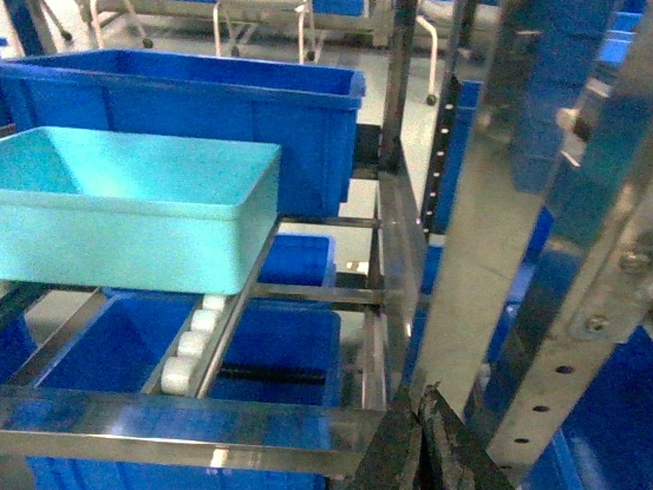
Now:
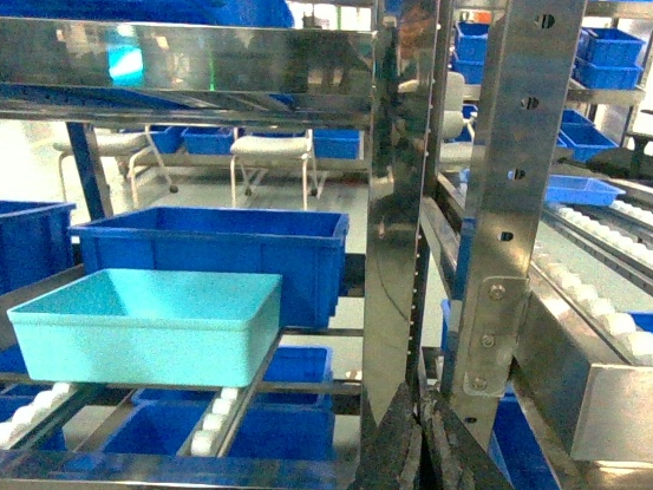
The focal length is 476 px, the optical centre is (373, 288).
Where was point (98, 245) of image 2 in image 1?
[29, 91]
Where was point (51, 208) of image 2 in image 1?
out of view
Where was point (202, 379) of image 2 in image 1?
[178, 283]
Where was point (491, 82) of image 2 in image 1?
out of view
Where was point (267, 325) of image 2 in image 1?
[262, 212]
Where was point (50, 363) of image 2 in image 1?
out of view
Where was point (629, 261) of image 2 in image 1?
out of view
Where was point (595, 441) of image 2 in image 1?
out of view
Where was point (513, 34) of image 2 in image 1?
out of view
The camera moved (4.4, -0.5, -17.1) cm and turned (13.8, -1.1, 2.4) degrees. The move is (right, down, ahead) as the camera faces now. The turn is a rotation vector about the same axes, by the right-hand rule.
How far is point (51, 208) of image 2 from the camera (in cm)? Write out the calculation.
Match in image 1: out of view, so can't triangulate
Depth by eye ~ 106.0 cm
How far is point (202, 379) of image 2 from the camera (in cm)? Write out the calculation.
Match in image 1: (178, 283)
Lens distortion: small
Without the rotation = (178, 283) rotated by (-13.8, 1.1, -2.4) degrees = (186, 407)
Parallax in y = 407 - 379 = 28 px
Pixels from centre = 407 - 288 = 119 px
Depth = (focal length * move down - pixels from centre * move ahead) / parallax = (476 * (-0.5) - 119 * (-17.1)) / 28 = (-238 - (-2034.9)) / 28 = 1796.9 / 28 = 64.2 cm
